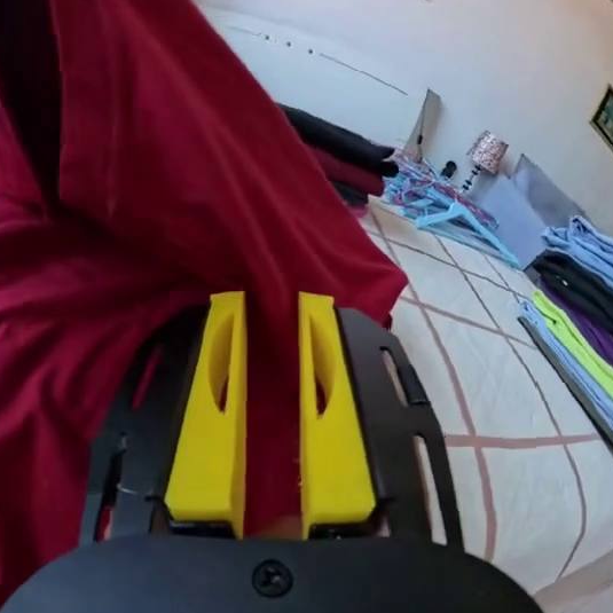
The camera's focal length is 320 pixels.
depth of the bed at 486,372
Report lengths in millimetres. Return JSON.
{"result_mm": 362}
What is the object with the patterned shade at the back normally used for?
Giving light
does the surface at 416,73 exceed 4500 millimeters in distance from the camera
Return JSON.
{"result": false}
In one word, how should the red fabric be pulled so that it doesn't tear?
Gently
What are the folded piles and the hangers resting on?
A bed with a light, lined cover
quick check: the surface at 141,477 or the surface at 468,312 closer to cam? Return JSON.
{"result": "surface at 141,477"}
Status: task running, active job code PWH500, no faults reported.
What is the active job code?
The active job code is PWH500.
